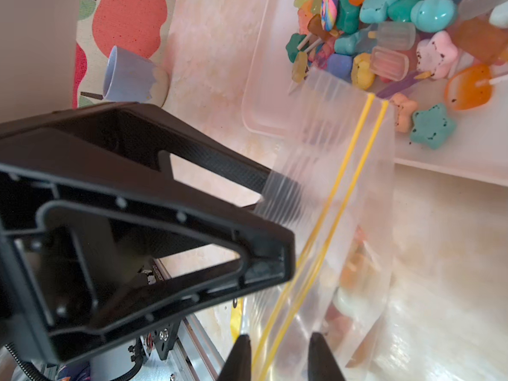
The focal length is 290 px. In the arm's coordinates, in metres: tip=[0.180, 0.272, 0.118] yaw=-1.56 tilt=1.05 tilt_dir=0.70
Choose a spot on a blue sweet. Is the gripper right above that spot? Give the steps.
Blue sweet: pixel (434, 127)
Spot straight below the gripper: (416, 320)
Gap right in the image ≈ 0.029 m
Gap up in the image ≈ 0.097 m
Image right, in the arm's axes = (cos(yaw), sin(yaw)) = (cos(-1.56), sin(-1.56)) = (0.011, -1.000)
Image up, in the arm's axes = (-sin(yaw), cos(yaw)) = (1.000, 0.011)
Move = gap right * image right + gap up * image up = 0.029 * (0.011, -1.000) + 0.097 * (1.000, 0.011) = (0.097, -0.028) m
Goal = tip + move = (0.180, 0.272) + (0.097, -0.028) = (0.277, 0.244) m
Distance to move = sqrt(0.097^2 + (-0.028)^2) = 0.101 m
Lined up (within 0.02 m)? 0.101 >= 0.02, so no
